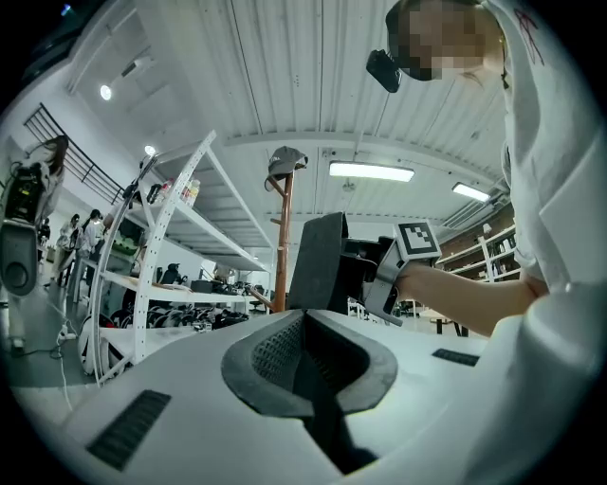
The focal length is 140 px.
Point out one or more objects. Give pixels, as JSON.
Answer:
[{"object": "pole", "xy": [282, 249]}, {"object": "bag", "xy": [320, 264]}]

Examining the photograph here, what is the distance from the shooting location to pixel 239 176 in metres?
2.210

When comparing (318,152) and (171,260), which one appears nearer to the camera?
(318,152)

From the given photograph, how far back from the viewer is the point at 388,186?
89.77 inches

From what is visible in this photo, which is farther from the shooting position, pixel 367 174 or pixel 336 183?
pixel 336 183

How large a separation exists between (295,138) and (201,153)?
1178 millimetres

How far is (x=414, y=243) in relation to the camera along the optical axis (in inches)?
6.69

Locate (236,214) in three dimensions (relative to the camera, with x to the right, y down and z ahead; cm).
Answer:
(-70.1, -28.4, 144.1)

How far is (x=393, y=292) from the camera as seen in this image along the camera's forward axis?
0.178 m

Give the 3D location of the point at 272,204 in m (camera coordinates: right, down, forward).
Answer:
(-0.633, -0.793, 2.980)

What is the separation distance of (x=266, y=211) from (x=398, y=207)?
3.061 meters

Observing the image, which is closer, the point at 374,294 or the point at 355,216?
the point at 374,294

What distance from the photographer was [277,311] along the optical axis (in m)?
0.380

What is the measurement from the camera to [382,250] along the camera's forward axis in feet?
0.630

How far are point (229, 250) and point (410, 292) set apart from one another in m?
1.335

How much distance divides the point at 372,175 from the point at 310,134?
3.089ft

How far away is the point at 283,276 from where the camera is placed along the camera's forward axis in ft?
1.361

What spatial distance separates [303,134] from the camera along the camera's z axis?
1480 millimetres
